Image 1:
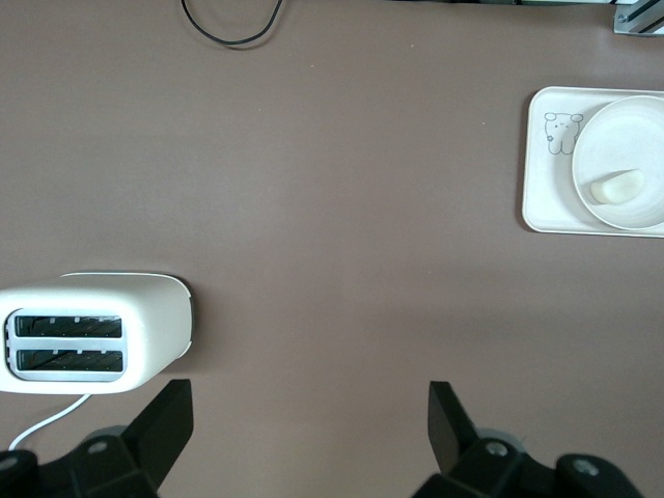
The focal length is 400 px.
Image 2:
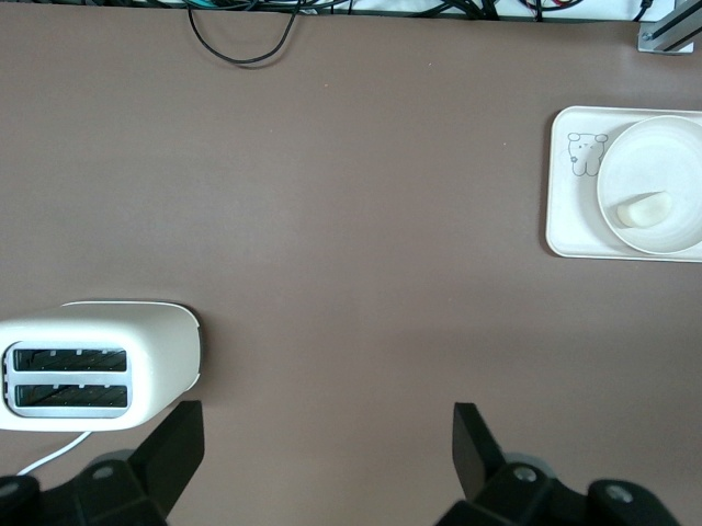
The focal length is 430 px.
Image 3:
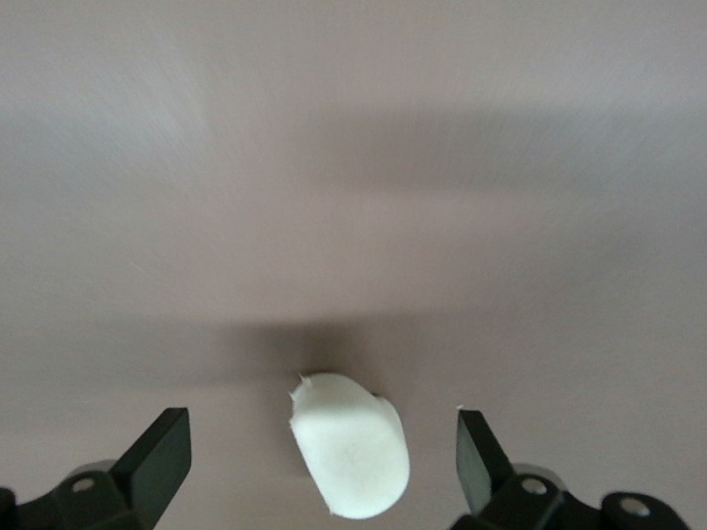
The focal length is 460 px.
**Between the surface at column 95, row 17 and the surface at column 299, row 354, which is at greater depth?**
The surface at column 299, row 354

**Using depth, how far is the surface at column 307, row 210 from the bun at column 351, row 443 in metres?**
0.096 metres

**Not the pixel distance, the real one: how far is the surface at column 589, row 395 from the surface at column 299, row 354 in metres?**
0.140 metres

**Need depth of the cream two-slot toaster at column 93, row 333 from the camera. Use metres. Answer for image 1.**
0.526 metres

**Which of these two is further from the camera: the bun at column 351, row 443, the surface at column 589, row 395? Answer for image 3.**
The surface at column 589, row 395

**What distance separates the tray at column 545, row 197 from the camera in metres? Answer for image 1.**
0.620 metres

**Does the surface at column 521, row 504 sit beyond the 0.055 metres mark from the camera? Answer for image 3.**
Yes

